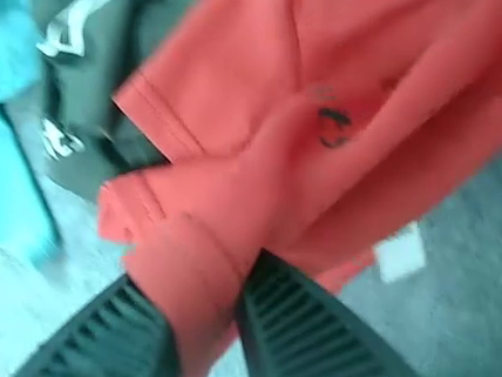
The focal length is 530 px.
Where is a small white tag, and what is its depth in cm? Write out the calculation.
Pixel: (401, 253)
Edge pixels: (377, 261), (423, 245)
Span in the image = √((423 − 377)² + (261 − 245)²) = 49 px
Actual span ≈ 2.3 cm
Distance from the camera = focal length × actual span / span in the image = 530 × 2.3 / 49 = 24.9 cm
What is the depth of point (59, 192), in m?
0.272
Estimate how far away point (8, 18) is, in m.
0.271
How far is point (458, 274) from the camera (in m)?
0.250
